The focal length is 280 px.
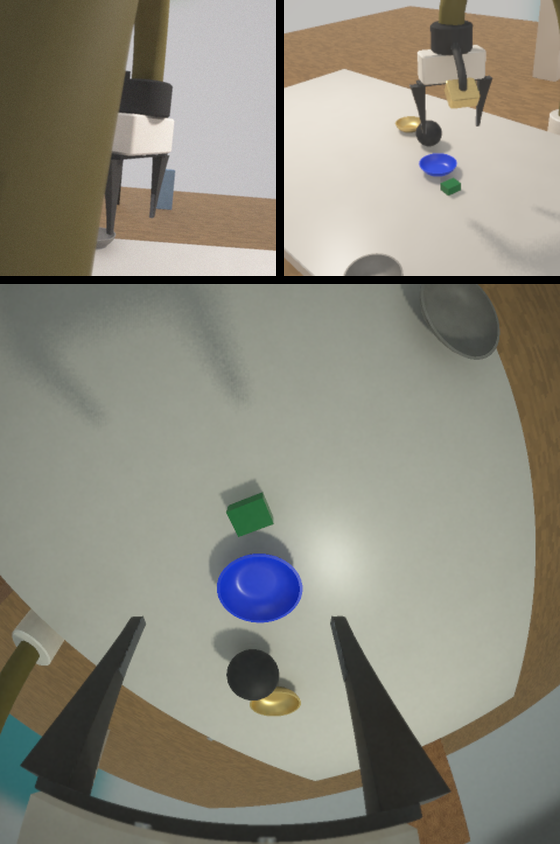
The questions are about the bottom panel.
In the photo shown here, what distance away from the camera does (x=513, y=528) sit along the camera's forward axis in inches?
11.04

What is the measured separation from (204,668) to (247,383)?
0.359 meters

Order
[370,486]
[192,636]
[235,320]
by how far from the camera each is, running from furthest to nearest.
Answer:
1. [192,636]
2. [370,486]
3. [235,320]

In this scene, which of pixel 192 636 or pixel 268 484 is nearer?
pixel 268 484

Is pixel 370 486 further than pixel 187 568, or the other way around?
pixel 187 568

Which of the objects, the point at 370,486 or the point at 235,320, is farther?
the point at 370,486

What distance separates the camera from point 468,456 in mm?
234

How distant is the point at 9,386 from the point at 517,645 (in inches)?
35.41

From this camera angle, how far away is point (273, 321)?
169mm

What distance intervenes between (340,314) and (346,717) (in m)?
0.598

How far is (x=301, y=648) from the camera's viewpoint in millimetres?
361

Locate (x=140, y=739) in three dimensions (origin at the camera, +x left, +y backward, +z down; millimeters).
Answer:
(1257, -2010, 1626)

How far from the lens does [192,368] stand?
18.6 centimetres

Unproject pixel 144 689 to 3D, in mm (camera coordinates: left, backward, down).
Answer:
(231, -410, 217)

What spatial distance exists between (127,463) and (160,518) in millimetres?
64

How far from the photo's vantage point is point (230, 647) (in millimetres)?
354

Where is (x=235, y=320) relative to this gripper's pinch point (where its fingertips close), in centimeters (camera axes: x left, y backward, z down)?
(0.8, -2.3, -22.9)

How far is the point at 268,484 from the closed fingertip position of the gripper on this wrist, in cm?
14.5

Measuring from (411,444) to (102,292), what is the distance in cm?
32.6

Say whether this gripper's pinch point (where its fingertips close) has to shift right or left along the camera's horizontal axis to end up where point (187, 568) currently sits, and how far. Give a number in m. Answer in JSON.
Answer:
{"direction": "left", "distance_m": 0.075}

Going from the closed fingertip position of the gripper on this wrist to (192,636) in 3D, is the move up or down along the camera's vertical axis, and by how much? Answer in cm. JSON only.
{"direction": "down", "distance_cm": 6.2}

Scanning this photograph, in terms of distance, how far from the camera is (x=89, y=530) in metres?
0.256

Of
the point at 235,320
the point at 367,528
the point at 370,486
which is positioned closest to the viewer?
the point at 235,320

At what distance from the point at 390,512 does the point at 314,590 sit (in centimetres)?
11.8

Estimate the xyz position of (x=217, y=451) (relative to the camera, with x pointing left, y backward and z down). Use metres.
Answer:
(0.053, -0.227, -0.098)

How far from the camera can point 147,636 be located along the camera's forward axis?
341mm

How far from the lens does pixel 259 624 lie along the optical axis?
1.098 feet
